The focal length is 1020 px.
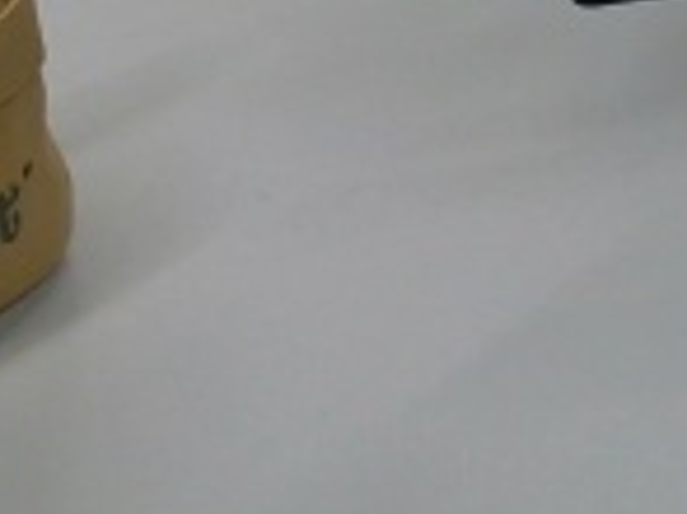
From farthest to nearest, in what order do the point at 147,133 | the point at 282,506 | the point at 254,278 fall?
the point at 147,133, the point at 254,278, the point at 282,506

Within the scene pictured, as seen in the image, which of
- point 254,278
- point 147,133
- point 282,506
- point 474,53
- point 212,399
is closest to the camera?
point 282,506

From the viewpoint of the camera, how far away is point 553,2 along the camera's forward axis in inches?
15.59

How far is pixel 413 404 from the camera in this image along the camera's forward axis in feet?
0.79

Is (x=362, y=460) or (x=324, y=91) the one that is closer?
(x=362, y=460)

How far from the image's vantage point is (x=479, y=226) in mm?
293

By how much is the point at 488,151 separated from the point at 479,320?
0.07m

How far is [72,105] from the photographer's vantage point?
323 mm

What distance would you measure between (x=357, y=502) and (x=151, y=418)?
0.05 meters

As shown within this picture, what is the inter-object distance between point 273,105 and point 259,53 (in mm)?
32

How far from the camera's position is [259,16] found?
1.223ft

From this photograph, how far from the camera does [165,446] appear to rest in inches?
8.85

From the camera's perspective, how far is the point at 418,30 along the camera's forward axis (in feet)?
1.22

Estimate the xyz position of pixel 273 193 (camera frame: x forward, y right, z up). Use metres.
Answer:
(0.297, -0.021, 0.018)

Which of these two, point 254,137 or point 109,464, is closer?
point 109,464

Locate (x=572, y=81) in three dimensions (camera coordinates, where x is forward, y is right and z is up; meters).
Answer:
(0.355, 0.076, 0.059)

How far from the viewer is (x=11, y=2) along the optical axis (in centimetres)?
21.3

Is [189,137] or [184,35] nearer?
[189,137]

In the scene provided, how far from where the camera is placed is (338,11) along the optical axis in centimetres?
38.1

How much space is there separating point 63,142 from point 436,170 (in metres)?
0.11

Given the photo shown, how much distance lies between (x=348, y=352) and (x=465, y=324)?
0.03 meters

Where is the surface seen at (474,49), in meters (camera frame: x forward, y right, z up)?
(0.367, 0.045, 0.072)

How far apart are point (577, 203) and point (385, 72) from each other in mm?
85
